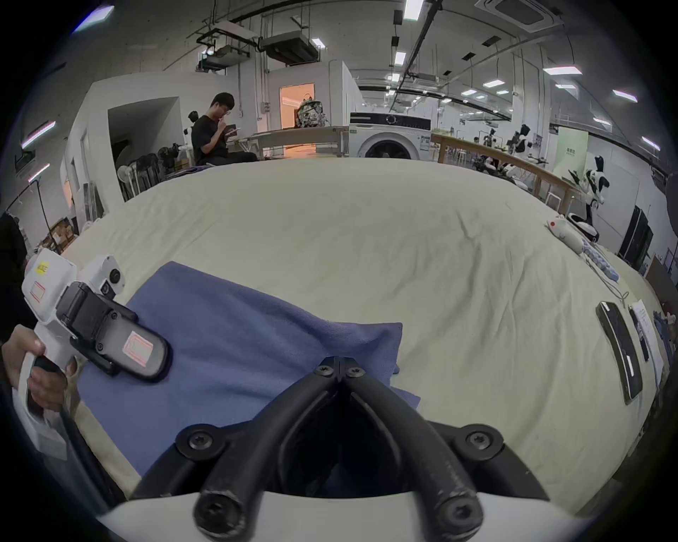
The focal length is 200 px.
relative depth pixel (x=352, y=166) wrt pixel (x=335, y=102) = -394.6 centimeters.
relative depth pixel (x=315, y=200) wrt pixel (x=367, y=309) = 19.0 centimeters.
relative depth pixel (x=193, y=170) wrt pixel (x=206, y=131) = -42.9 centimeters.
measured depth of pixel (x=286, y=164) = 70.9 centimeters.
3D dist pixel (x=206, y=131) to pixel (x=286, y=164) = 142.2 centimeters.
